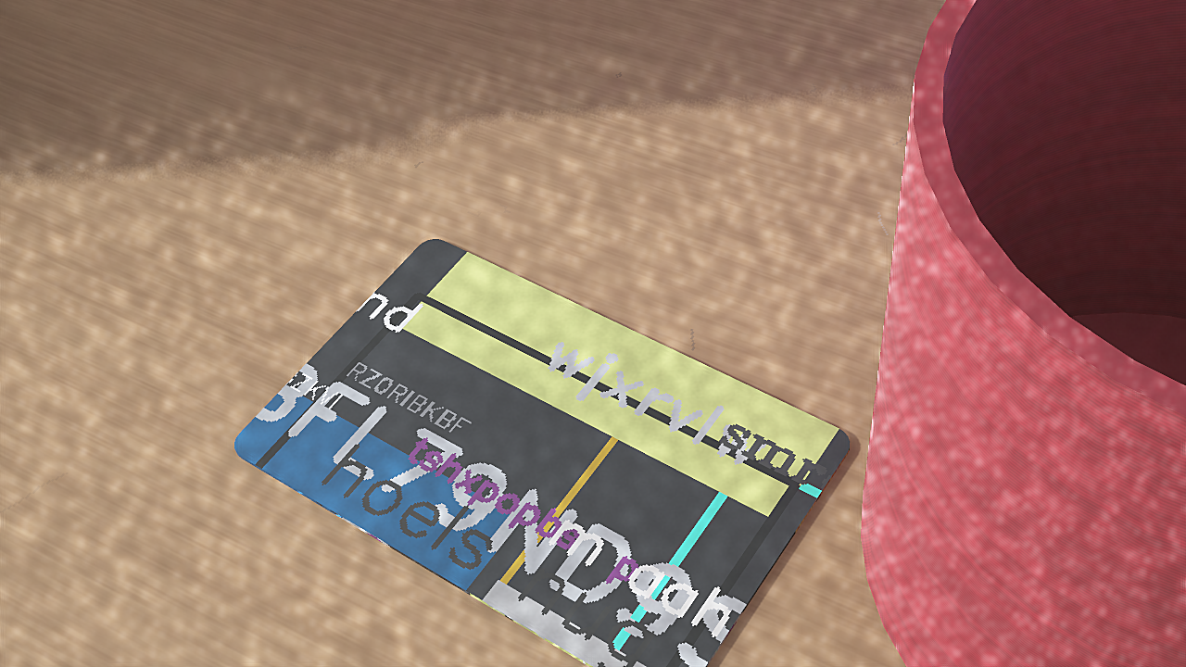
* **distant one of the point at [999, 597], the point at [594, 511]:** the point at [594, 511]
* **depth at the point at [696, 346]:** 23.7 cm
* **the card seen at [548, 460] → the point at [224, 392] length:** 5.8 cm
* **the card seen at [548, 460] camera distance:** 22.5 cm
